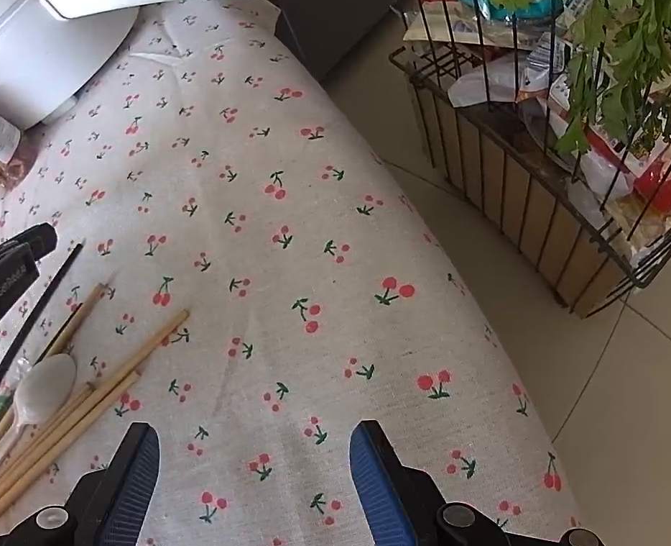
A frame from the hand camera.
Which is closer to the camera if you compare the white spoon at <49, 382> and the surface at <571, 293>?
The white spoon at <49, 382>

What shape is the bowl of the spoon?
Oval

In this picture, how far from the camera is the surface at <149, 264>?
24.1 cm

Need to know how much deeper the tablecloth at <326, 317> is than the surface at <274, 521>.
3.4 cm

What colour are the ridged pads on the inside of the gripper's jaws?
Blue

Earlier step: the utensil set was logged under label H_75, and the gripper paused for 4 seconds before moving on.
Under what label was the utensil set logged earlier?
H_75

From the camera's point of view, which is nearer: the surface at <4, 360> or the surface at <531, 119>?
The surface at <4, 360>

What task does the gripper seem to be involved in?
It seems to be handling or tidying utensils on a table.

